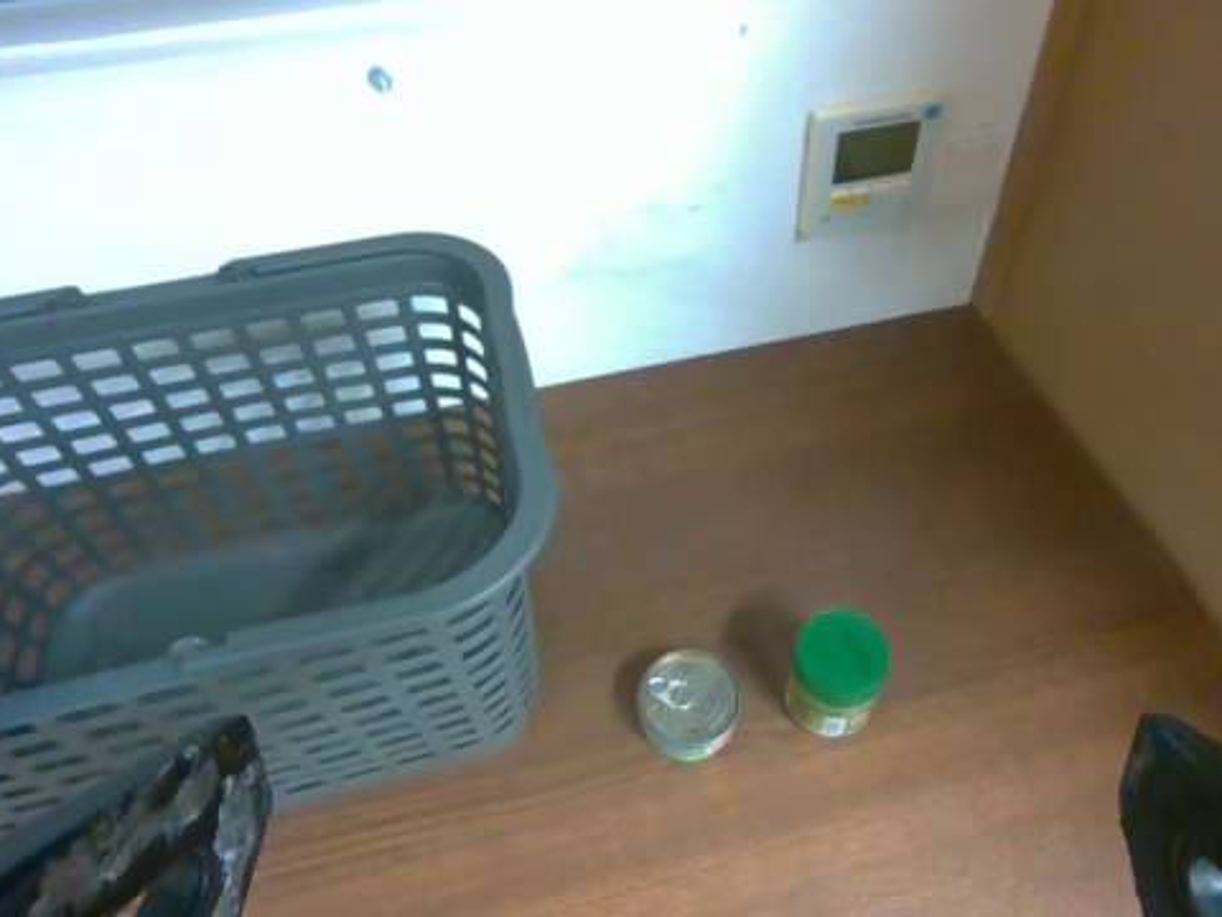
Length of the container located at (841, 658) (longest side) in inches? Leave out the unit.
3.6
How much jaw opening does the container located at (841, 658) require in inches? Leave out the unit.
2.5
